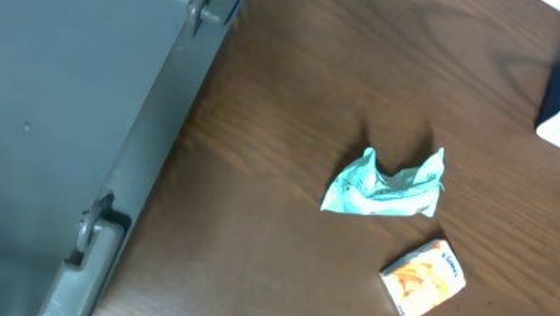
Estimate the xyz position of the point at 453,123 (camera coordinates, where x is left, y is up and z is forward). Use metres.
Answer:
(-0.199, 0.040, 0.533)

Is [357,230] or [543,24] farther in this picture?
[543,24]

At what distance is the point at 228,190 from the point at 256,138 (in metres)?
0.062

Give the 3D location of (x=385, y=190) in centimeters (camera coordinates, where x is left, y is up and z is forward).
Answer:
(-10.9, -3.4, 48.5)

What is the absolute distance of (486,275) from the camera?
0.500 m

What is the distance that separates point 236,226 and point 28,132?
0.690 ft

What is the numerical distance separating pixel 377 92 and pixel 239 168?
0.176 m

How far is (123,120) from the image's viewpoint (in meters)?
0.477

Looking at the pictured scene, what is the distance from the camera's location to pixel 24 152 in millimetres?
460

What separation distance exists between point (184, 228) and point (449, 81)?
338mm

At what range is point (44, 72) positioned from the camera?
0.477 m

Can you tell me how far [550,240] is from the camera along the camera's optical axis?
519 millimetres

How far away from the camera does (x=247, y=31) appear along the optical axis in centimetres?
52.1

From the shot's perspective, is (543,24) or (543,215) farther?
(543,24)

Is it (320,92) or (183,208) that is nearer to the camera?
(183,208)

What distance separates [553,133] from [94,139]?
497mm

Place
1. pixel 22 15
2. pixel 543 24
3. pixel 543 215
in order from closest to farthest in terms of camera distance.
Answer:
1. pixel 22 15
2. pixel 543 215
3. pixel 543 24

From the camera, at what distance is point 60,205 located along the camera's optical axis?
1.491 feet

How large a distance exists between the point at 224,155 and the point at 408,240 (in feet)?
0.701

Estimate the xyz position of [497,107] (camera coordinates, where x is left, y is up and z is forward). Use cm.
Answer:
(-25.7, 6.0, 54.5)

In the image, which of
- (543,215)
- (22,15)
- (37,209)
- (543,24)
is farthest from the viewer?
(543,24)

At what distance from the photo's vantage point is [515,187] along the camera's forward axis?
0.527 m

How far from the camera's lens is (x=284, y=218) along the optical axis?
484mm
